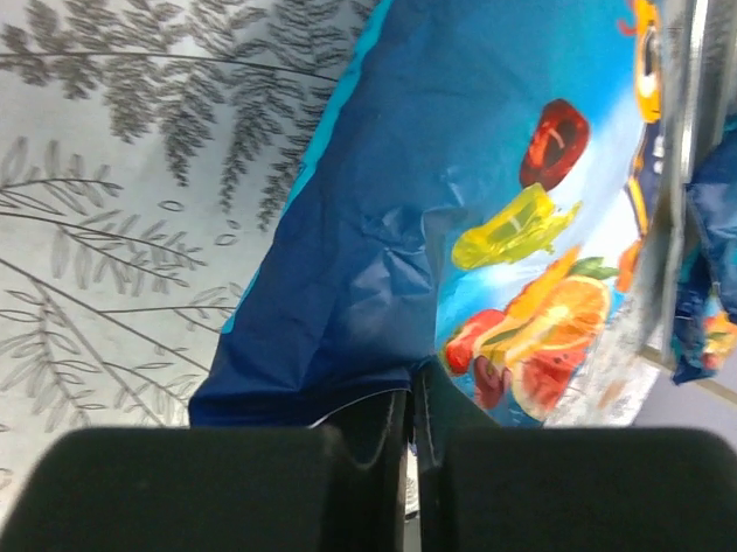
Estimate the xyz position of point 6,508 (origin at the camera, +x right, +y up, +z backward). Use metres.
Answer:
(-0.082, -0.053, -0.123)

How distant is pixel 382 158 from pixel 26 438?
0.101 metres

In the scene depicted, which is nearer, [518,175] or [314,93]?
[518,175]

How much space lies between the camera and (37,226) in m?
0.103

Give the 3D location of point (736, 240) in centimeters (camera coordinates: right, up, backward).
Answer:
(24.3, 2.3, -30.6)

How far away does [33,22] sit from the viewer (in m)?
0.090

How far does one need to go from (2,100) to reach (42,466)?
8.2cm

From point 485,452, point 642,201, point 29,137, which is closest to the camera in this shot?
point 485,452

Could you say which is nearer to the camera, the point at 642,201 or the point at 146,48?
the point at 146,48

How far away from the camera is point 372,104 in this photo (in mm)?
95

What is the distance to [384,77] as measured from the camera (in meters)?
0.096

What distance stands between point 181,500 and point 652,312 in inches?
21.21

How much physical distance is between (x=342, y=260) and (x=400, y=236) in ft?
0.039

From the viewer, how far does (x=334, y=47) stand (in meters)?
0.127

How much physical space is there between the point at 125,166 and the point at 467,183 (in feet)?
0.230

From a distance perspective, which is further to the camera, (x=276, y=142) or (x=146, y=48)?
(x=276, y=142)

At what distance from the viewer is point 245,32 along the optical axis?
0.368ft

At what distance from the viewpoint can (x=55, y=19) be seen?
9.1cm

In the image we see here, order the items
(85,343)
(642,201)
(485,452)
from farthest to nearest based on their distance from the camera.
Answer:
(642,201)
(85,343)
(485,452)

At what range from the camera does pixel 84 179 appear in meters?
0.104

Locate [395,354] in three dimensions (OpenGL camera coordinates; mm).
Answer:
(6, -16, -101)

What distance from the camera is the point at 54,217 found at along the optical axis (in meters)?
0.104
